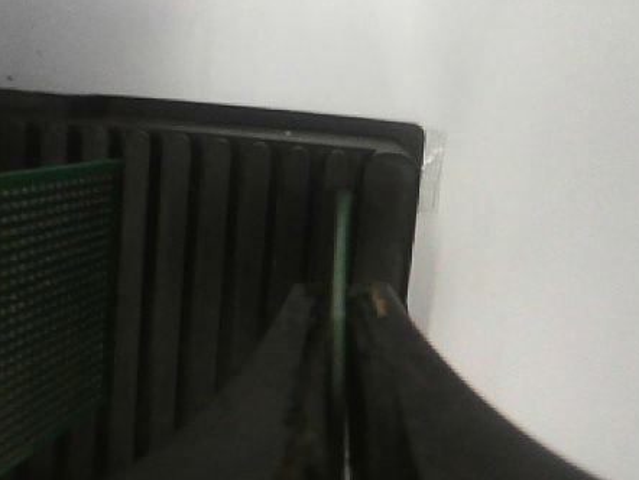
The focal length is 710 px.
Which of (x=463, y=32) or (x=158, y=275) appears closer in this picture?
(x=158, y=275)

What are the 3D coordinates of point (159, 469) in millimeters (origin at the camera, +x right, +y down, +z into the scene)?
(-15, 21, 69)

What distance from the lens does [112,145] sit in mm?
168

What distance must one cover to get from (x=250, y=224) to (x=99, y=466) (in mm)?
71

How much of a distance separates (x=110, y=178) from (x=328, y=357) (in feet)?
0.27

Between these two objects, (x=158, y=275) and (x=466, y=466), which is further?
(x=158, y=275)

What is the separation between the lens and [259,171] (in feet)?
0.55

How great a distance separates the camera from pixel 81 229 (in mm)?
161

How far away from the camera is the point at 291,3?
19.8 cm

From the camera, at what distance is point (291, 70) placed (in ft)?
0.66

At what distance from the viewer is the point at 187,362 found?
7.04 inches

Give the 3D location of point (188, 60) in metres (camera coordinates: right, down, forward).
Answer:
(-0.037, -0.051, 0.199)

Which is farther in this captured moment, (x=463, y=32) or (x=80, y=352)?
(x=463, y=32)

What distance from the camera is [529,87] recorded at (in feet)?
0.66

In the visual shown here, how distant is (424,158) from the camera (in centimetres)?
20.4

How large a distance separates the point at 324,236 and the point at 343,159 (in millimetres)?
19

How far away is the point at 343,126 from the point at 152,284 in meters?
0.07

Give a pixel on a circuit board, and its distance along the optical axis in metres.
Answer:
[341, 262], 0.170 metres
